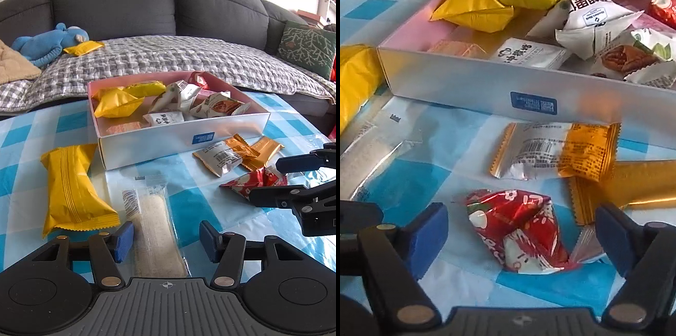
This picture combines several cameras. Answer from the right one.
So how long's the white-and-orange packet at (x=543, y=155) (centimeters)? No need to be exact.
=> 7 centimeters
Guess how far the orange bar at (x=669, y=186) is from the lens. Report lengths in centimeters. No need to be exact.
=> 19 centimeters
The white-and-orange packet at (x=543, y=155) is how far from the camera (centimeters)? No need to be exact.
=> 21 centimeters
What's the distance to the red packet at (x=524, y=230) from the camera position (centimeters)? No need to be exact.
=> 16 centimeters
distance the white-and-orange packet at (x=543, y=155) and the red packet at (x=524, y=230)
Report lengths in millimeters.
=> 60 millimeters
